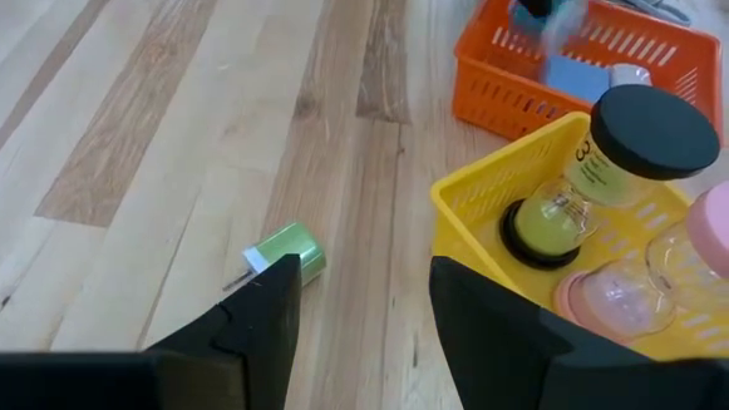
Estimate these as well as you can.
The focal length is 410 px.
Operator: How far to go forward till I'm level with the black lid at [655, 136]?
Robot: 6.2 centimetres
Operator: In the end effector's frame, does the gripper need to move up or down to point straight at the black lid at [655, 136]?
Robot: up
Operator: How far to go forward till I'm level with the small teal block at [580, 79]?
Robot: 19.8 centimetres
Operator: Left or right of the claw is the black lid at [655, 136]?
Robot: right
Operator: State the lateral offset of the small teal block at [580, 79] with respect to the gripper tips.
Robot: 16.4 centimetres to the right
